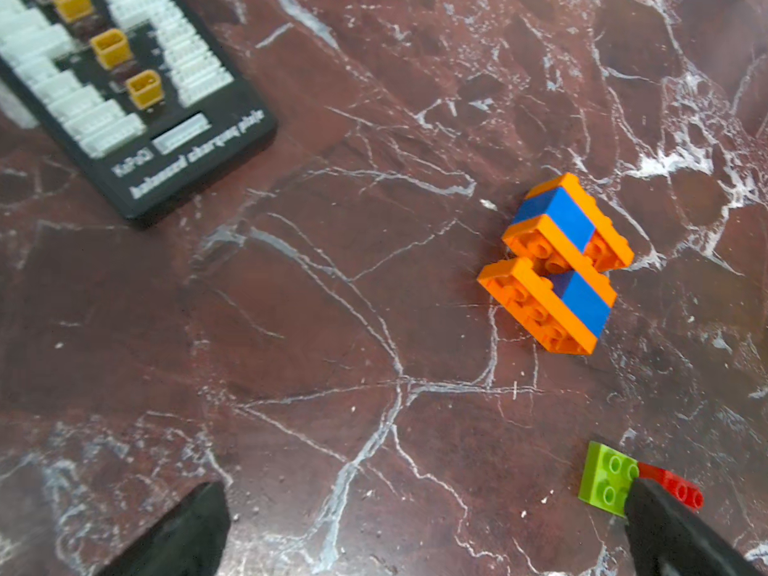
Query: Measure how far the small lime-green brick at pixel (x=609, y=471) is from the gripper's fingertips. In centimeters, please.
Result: 19.0cm
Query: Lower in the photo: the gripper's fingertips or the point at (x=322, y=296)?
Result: the gripper's fingertips
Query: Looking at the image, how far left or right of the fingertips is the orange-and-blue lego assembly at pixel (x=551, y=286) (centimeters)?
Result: 6.7cm right
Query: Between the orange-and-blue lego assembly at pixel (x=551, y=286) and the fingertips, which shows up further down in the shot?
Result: the fingertips
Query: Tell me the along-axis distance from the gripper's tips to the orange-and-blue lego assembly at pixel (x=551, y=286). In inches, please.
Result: 4.9in
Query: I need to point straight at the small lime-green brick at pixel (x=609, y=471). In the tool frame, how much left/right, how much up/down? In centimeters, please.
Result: 10.7cm right, 12.0cm down
